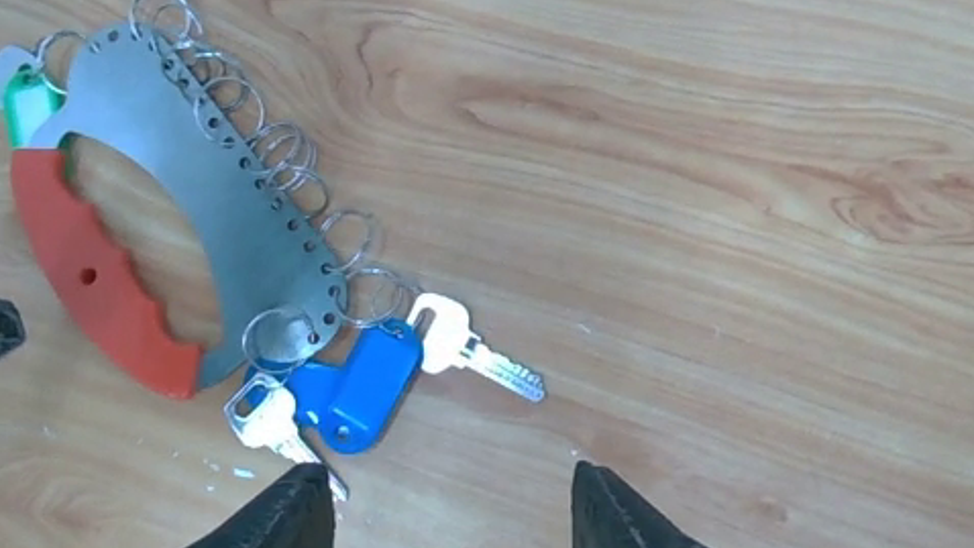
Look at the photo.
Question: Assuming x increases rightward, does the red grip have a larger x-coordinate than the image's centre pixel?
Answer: no

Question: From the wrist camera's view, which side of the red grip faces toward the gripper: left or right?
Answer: right

